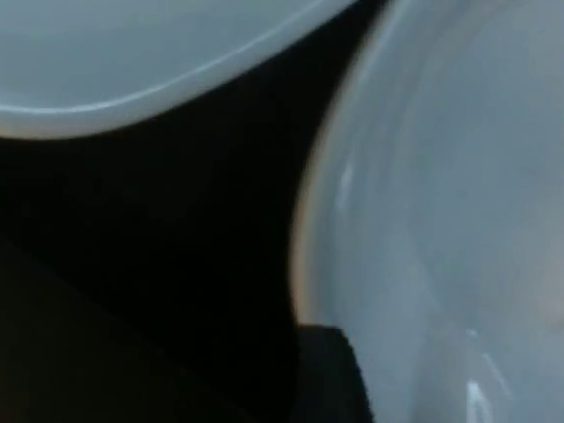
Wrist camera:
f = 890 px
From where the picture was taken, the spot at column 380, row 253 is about 16.5 centimetres away.
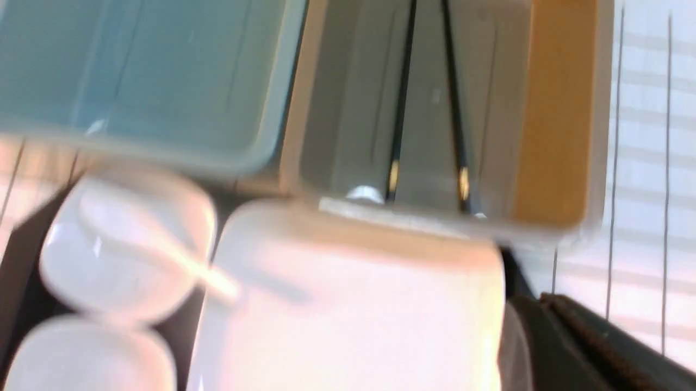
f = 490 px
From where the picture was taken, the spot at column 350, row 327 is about 40.5 centimetres away.
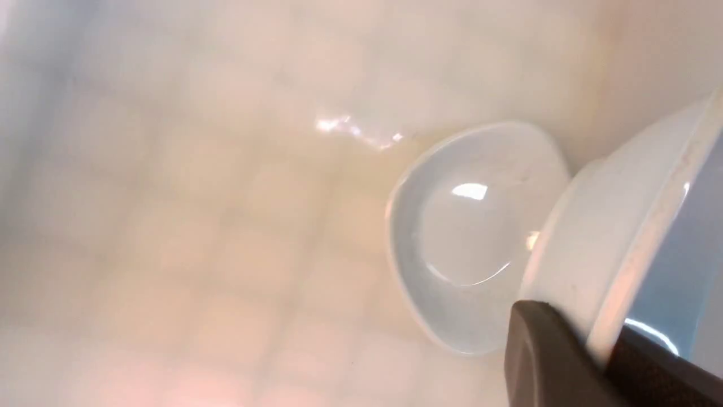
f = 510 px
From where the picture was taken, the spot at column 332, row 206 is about 29.6 centimetres away.
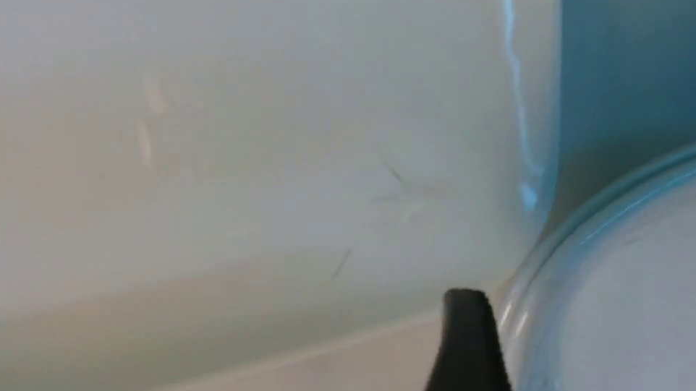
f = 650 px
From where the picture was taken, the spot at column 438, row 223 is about 17.5 centimetres away.
